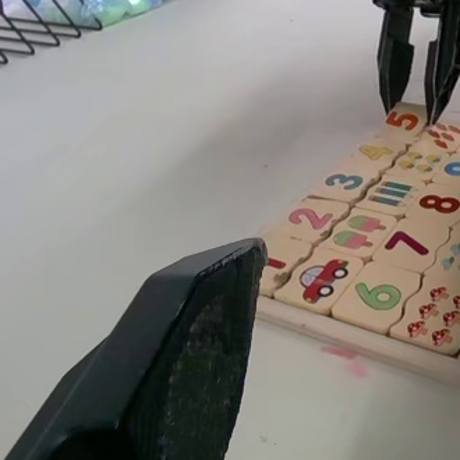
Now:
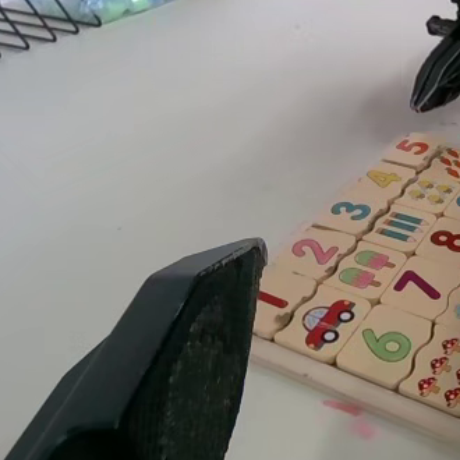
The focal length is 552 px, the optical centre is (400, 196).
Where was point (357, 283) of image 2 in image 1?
[350, 244]
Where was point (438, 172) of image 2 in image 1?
[427, 144]
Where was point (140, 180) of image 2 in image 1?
[145, 165]
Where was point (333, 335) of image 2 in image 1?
[329, 289]
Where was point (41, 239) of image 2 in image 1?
[54, 220]
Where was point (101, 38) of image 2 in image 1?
[101, 41]
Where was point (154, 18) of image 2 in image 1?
[151, 20]
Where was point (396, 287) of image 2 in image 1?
[387, 246]
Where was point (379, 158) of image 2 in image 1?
[371, 134]
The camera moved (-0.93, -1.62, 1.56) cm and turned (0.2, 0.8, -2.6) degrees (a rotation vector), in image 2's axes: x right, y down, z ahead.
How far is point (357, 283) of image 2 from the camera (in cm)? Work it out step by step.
Same point in image 1: (350, 244)
Lens distortion: small
Corrected for the turn = (350, 244) rotated by (-0.2, -0.8, 2.6) degrees = (340, 244)
Shift in y = 244 - 283 = -39 px
Pixels from centre = 244 - 196 = 48 px
Depth = (focal length × move down - pixels from centre × move ahead) / shift = (552 × (-1.62) - 48 × 1.56) / (-39) = (-894.24 - 74.88) / (-39) = -969.12 / (-39) = 24.8 cm
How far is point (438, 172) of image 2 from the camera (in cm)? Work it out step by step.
Same point in image 1: (427, 144)
Lens distortion: small
Corrected for the turn = (427, 144) rotated by (-0.2, -0.8, 2.6) degrees = (422, 147)
Shift in y = 147 - 172 = -25 px
Pixels from centre = 147 - 196 = -49 px
Depth = (focal length × move down - pixels from centre × move ahead) / shift = (552 × (-1.62) - (-49) × 1.56) / (-25) = (-894.24 - (-76.44)) / (-25) = -817.8 / (-25) = 32.7 cm
